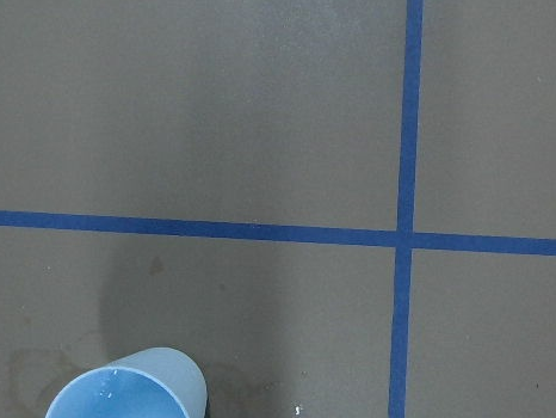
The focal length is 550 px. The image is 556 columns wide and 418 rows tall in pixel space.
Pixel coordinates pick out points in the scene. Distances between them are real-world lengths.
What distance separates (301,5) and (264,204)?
0.129 metres

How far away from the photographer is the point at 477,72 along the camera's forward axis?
1.108 ft

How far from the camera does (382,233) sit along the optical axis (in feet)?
1.121

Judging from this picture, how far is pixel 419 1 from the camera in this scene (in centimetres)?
34.0

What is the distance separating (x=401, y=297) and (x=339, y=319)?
40 millimetres

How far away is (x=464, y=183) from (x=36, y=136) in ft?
0.900

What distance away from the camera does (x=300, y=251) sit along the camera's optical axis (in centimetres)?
34.5

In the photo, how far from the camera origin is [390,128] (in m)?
0.341

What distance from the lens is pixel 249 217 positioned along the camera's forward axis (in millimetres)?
347

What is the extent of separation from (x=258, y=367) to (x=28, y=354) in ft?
0.489

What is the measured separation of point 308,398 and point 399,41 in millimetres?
229

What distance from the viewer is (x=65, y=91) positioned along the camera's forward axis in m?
0.355

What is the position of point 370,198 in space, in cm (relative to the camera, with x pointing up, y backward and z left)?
(0.6, -34.2, -5.7)

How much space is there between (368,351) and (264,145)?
0.143 meters

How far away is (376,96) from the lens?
1.121ft

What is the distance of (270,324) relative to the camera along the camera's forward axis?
346 mm

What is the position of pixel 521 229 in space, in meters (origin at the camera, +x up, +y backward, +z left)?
(-0.013, -0.336, -0.148)

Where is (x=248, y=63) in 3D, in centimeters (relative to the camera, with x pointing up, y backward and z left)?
(9.2, -34.7, 1.9)
